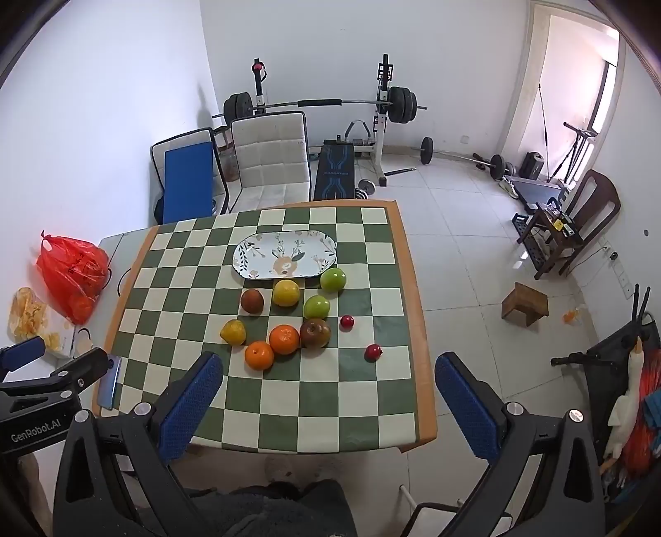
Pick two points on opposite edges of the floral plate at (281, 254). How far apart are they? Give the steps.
True span: about 27.6 cm
Edges: (233, 257), (335, 252)
Apparent span = sqrt((335 - 233)^2 + (257 - 252)^2) = 102 px
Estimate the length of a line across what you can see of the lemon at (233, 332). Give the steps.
True span: about 5.5 cm
Edges: (225, 323), (243, 342)
Apparent span = sqrt((243 - 225)^2 + (342 - 323)^2) = 26 px
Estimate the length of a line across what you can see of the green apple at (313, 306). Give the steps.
True span: about 5.7 cm
Edges: (303, 306), (330, 306)
Apparent span = 330 - 303 = 27 px
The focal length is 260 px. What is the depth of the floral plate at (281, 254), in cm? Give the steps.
Distance = focal length * true span / apparent span = 260 * 27.6 / 102 = 70.4 cm
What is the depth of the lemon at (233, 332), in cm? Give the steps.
Distance = focal length * true span / apparent span = 260 * 5.5 / 26 = 55.0 cm
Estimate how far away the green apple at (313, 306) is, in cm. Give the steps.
Distance = focal length * true span / apparent span = 260 * 5.7 / 27 = 54.9 cm
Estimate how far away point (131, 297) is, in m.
0.610
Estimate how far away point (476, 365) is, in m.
1.159
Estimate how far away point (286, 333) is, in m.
0.506
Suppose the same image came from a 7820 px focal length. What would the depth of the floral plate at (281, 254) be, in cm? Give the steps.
Distance = focal length * true span / apparent span = 7820 * 27.6 / 102 = 2116.0 cm
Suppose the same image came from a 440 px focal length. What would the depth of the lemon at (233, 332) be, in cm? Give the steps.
Distance = focal length * true span / apparent span = 440 * 5.5 / 26 = 93.1 cm
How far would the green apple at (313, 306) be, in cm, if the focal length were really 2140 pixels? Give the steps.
Distance = focal length * true span / apparent span = 2140 * 5.7 / 27 = 451.8 cm
